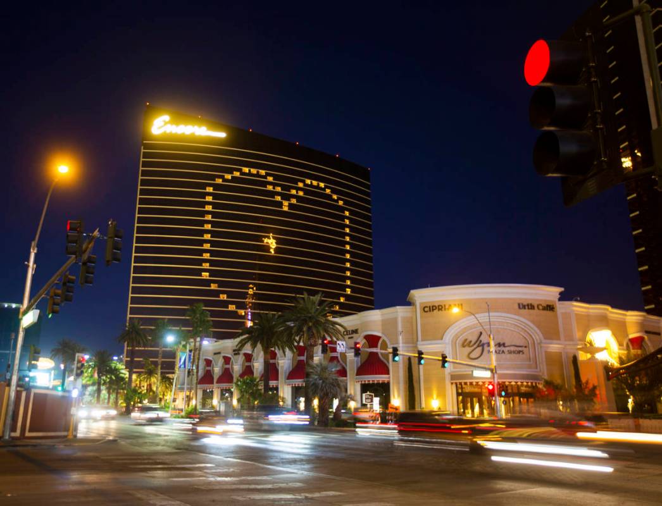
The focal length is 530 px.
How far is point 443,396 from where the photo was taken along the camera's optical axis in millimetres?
58250

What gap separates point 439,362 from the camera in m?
59.3

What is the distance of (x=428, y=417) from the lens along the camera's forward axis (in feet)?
85.1

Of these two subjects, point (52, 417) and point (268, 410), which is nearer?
point (52, 417)

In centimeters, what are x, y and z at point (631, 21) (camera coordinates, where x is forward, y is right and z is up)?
(514, 291, 225)

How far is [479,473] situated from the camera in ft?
53.7

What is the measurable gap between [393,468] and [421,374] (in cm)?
4331

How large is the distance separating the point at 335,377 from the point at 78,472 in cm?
3735

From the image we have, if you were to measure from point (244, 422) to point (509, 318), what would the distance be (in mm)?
32024

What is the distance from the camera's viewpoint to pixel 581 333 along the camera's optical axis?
203 ft

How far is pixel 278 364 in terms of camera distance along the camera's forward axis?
78.5m

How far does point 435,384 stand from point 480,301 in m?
10.5

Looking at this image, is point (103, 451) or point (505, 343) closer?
point (103, 451)

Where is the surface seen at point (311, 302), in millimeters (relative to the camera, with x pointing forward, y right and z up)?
(56469, -2119, -5215)

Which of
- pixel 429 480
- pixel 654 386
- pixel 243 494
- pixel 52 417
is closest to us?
pixel 243 494

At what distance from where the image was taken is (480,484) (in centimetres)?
1396

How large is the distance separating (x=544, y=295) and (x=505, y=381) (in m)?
11.0

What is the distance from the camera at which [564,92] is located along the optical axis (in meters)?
4.05

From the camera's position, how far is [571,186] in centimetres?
424

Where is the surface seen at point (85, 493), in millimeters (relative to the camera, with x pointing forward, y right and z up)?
(12070, -5573, -5472)

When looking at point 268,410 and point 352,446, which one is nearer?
point 352,446

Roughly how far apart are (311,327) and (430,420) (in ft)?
101

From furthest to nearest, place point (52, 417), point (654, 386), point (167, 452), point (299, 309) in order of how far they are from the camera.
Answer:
point (299, 309), point (654, 386), point (52, 417), point (167, 452)
